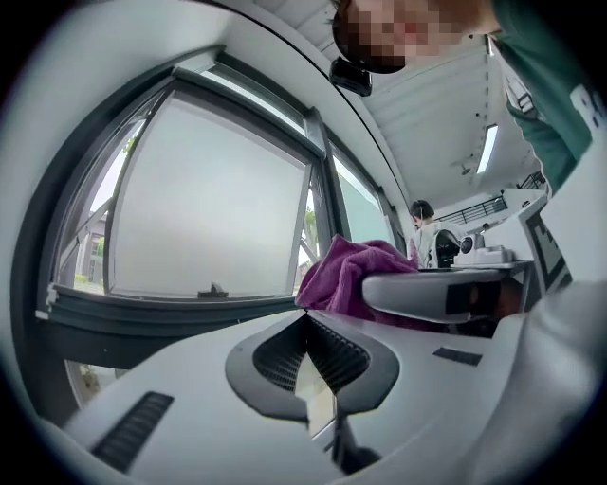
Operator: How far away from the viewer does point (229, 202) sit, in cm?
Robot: Around 49.3 centimetres.
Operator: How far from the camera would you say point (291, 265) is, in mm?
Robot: Around 712 millimetres.
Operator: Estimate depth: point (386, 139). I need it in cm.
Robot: Around 148.5 centimetres.
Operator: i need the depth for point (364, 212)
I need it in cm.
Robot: Around 123.8 centimetres.
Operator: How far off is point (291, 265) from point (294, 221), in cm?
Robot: Around 22.6 centimetres.
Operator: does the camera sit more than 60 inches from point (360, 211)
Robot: No.
